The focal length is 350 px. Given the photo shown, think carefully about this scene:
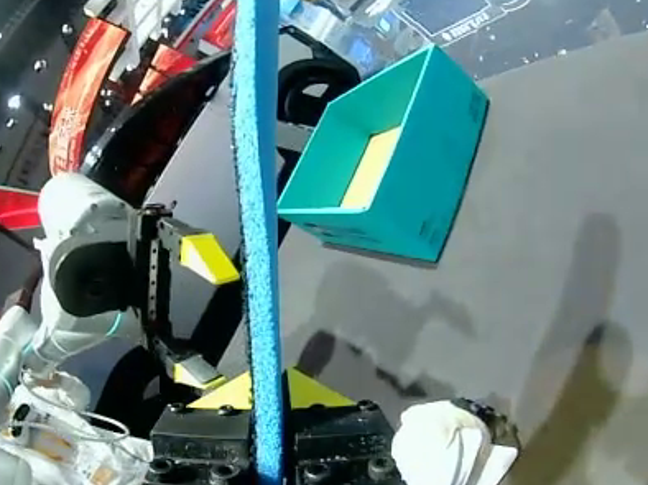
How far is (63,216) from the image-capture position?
12.03 inches

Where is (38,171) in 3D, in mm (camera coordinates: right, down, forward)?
(-5679, -1489, 5203)

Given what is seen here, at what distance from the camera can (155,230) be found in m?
0.248

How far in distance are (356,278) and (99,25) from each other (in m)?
7.767

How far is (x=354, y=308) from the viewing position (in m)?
0.581

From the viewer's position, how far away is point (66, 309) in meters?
0.224

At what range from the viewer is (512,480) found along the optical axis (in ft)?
0.746

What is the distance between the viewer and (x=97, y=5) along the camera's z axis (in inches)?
185.11

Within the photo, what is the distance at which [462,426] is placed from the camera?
236 millimetres

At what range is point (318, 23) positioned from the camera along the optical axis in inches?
229.72

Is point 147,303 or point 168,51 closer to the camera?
point 147,303

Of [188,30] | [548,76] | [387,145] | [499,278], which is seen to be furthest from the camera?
[188,30]

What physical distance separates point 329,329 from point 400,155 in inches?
13.07

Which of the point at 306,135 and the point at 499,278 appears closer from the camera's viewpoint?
the point at 499,278

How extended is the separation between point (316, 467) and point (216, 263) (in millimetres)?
164

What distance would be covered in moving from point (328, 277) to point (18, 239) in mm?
7541

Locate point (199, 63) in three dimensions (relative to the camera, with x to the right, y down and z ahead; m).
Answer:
(-0.956, -1.463, 2.425)

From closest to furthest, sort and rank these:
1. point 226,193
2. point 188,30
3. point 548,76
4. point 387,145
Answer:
point 548,76, point 387,145, point 226,193, point 188,30

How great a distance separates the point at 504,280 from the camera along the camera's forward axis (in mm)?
362

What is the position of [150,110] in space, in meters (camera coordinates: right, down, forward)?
(-1.279, -1.012, 2.268)

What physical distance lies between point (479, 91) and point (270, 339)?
0.570 meters

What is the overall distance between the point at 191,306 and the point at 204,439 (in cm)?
266.8

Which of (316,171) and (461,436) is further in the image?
(316,171)
